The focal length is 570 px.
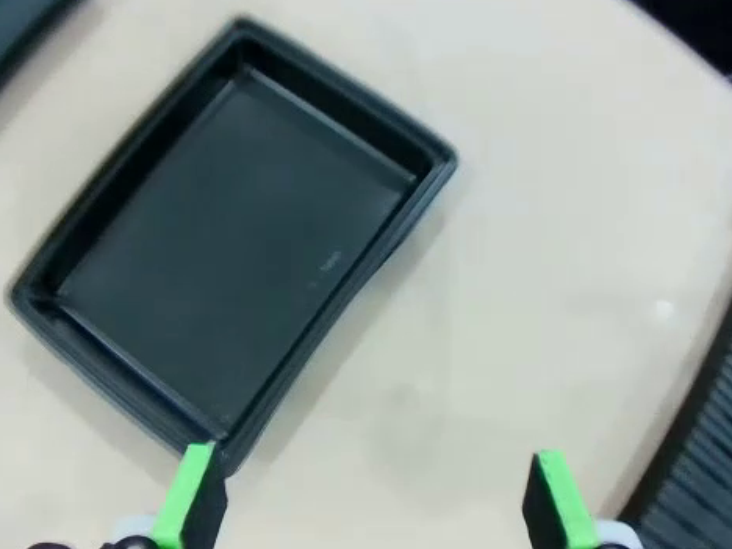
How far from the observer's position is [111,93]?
0.934ft

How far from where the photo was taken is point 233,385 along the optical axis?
0.260 metres

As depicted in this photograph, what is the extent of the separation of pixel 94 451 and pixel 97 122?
0.581 ft

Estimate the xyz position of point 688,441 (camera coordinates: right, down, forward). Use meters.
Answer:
(0.171, 0.087, 0.252)

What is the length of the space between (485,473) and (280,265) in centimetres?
14.6

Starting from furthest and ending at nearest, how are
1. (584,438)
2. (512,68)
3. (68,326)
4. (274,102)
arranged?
(512,68) > (274,102) > (584,438) > (68,326)

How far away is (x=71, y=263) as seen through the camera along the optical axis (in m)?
0.256

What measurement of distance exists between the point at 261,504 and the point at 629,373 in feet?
0.675

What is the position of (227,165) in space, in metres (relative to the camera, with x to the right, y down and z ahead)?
(-0.072, -0.057, 0.282)

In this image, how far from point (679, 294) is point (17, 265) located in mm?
374

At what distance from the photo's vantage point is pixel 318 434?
0.260 m

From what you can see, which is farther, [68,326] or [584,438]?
[584,438]

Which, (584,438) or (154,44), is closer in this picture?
(584,438)

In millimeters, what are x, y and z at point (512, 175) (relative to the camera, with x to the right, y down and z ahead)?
(80, -54, 297)

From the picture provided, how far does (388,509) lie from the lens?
256 mm

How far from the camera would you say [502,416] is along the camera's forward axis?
27.0 centimetres

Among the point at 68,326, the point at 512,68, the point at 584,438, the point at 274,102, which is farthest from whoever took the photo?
the point at 512,68

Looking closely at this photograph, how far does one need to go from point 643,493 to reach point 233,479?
0.213m

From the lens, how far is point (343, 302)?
0.244 m

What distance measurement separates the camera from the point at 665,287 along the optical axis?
0.963 feet

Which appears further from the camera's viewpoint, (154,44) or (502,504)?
(154,44)

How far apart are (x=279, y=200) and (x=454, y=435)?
0.147m

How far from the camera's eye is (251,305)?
0.269 m
